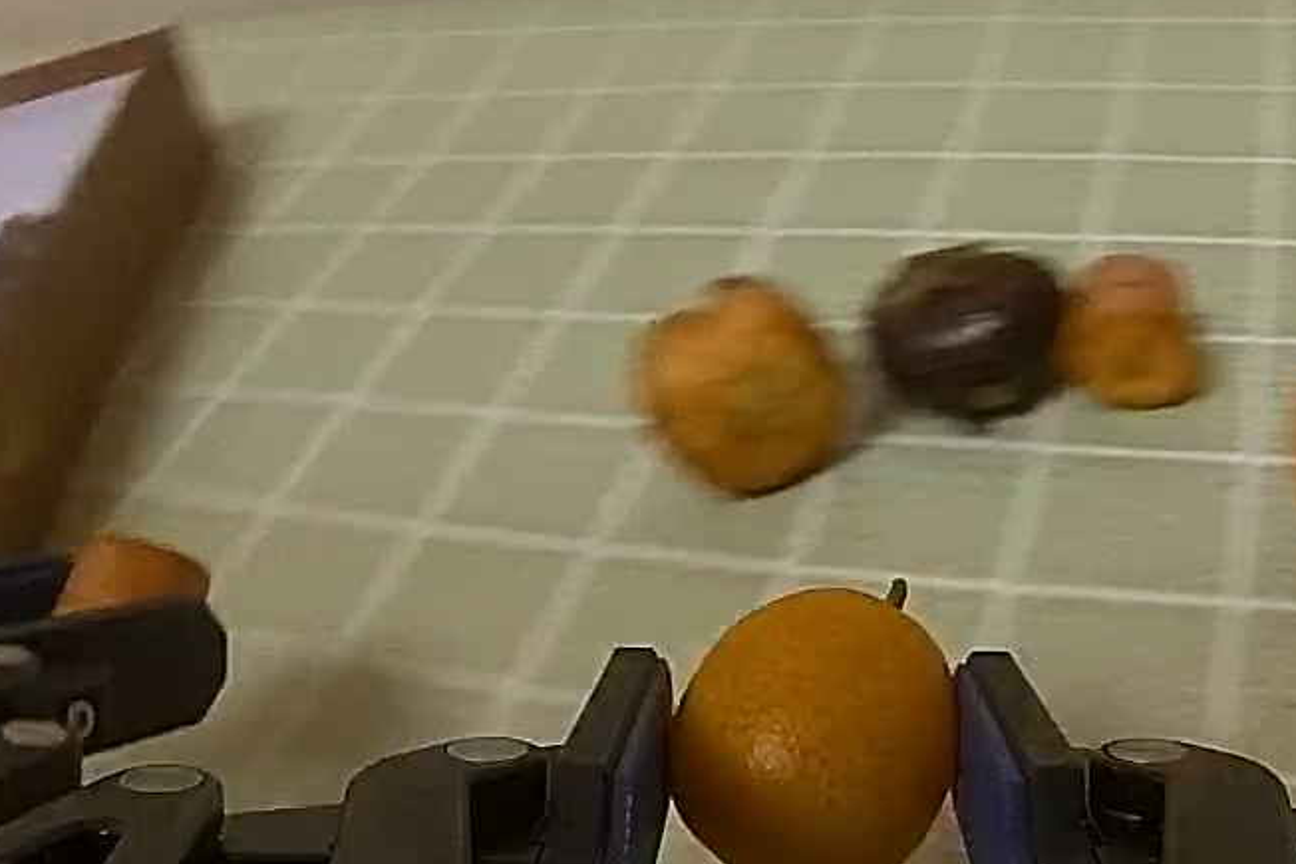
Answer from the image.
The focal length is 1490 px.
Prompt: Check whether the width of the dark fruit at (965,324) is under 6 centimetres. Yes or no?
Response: Yes

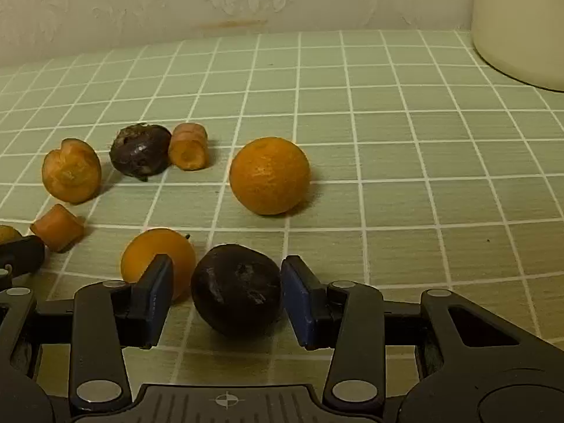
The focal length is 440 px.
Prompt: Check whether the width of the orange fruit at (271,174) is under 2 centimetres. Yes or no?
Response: No

